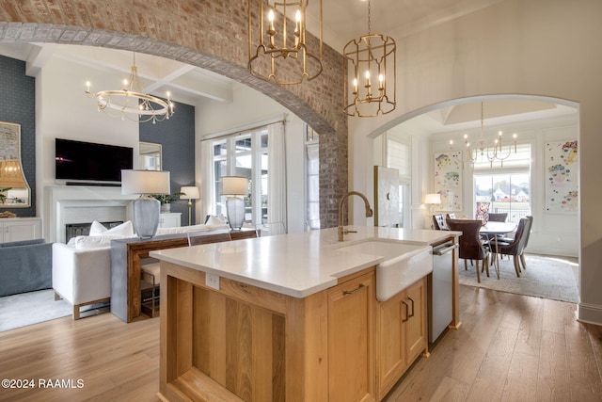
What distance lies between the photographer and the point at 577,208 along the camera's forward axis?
6262mm

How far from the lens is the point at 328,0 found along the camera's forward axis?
3691 mm

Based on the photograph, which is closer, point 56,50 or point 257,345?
point 257,345

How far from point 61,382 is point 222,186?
9.36 feet

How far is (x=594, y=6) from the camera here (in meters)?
3.07

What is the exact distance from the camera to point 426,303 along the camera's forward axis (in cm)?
241

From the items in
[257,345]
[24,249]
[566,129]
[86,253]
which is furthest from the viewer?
[566,129]

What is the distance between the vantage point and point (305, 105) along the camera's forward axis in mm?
4117

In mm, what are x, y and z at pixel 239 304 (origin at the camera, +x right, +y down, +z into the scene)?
(-321, 538, 1589)

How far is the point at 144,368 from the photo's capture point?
2.24 m

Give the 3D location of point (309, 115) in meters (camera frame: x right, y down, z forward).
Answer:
(0.13, -1.22, 4.34)

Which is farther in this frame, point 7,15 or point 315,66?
point 315,66

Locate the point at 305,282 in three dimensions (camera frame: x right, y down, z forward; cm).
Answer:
(2, 33, 122)

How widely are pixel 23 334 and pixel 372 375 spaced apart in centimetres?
311

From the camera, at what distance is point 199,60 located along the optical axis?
2.95 metres

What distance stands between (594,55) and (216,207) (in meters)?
7.81

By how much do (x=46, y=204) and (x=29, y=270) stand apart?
106 inches

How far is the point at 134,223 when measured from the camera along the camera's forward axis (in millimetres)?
3297

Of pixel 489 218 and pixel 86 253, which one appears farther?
pixel 489 218

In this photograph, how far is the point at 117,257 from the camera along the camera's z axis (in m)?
3.18

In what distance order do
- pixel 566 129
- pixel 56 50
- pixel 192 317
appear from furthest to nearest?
pixel 566 129
pixel 56 50
pixel 192 317

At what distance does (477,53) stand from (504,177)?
4696 mm

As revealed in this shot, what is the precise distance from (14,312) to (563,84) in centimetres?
630
